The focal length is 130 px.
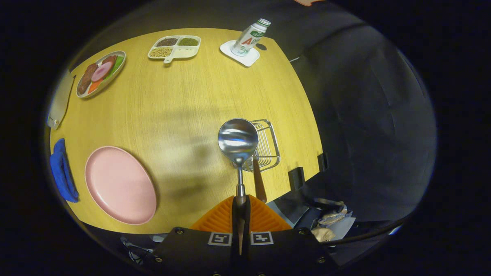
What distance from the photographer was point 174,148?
0.842ft

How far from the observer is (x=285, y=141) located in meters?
0.40

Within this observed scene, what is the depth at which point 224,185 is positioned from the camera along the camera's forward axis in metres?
0.29

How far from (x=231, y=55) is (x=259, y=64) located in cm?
11.8

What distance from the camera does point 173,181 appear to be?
0.791ft

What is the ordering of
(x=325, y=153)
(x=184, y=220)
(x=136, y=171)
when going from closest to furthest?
(x=136, y=171), (x=184, y=220), (x=325, y=153)

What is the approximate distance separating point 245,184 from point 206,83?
1.044 feet

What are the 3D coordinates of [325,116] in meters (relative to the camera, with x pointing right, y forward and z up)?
(0.494, 0.711, 0.160)

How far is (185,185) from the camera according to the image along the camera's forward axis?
9.89 inches

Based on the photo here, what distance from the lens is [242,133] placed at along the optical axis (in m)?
0.14

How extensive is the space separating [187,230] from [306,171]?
17.82 inches

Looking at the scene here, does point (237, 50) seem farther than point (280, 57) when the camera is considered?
No

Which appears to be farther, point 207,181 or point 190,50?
point 190,50

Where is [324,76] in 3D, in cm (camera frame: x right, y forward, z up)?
(45.0, 59.2, 41.6)

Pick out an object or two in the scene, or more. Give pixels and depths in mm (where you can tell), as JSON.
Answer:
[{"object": "blue cloth", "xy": [62, 170]}, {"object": "pink plate", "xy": [119, 184]}, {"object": "wire cutlery holder", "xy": [266, 146]}, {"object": "bottle", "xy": [250, 36]}, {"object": "brown wooden handle", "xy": [258, 181], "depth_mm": 188}, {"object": "metal spoon", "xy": [237, 140], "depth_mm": 135}]

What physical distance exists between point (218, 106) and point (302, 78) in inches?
26.92

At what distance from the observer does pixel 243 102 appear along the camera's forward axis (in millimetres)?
361

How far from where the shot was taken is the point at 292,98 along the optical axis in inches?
18.34
